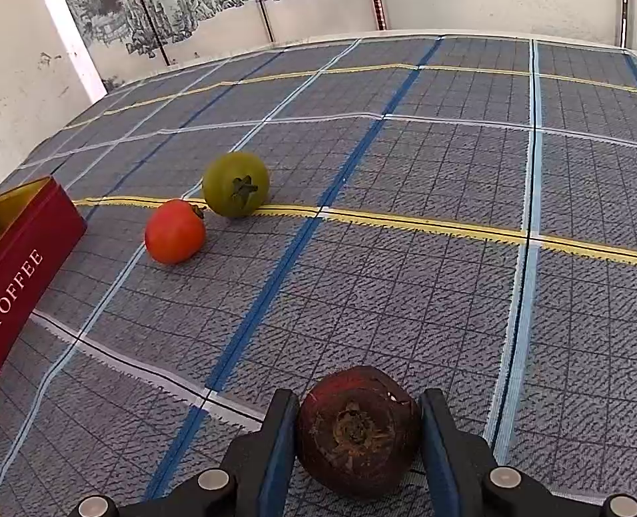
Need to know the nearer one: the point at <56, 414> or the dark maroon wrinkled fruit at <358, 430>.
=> dark maroon wrinkled fruit at <358, 430>
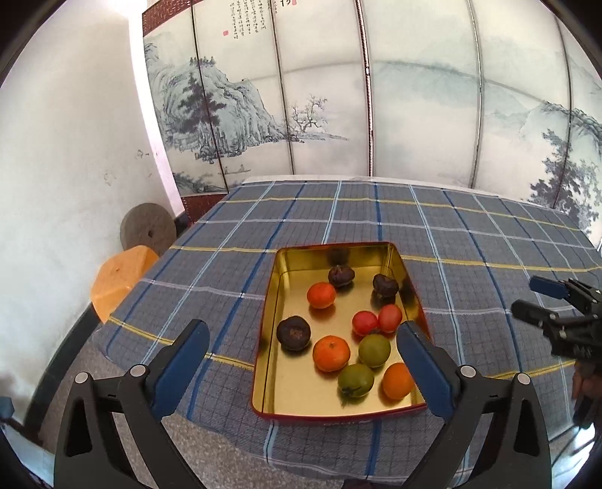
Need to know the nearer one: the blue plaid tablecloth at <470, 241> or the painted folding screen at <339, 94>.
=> blue plaid tablecloth
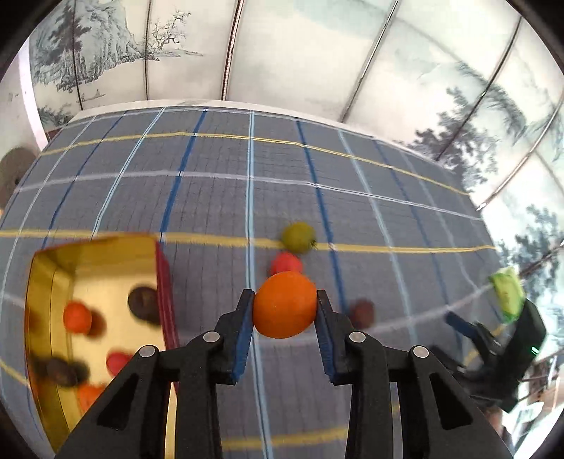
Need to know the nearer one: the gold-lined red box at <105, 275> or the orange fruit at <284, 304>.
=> orange fruit
